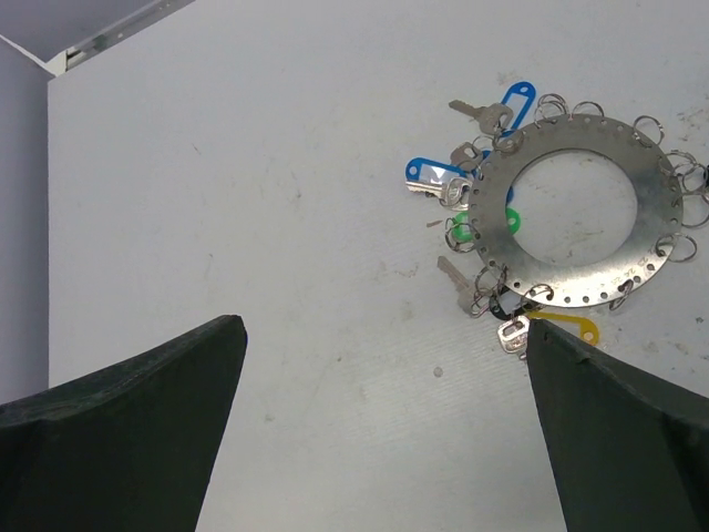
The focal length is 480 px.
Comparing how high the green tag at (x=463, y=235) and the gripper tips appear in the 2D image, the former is higher.
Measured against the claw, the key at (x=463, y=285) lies right.
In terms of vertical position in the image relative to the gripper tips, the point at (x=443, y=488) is further down.
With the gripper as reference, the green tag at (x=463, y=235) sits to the right.
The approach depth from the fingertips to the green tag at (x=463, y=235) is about 163 millimeters.
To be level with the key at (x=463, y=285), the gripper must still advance 129 millimeters.
